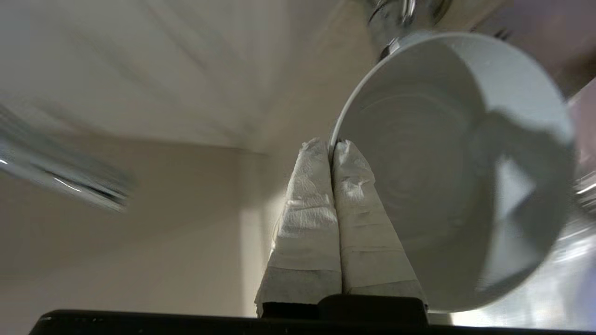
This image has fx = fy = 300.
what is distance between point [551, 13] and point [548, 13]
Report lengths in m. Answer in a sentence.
The vector from point [551, 13] to point [548, 13] has a length of 0.002 meters.
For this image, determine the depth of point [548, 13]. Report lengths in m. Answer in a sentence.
The estimated depth of point [548, 13] from the camera is 0.252 meters.
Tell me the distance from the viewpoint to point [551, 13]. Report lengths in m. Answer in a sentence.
The depth at point [551, 13] is 0.252 meters.
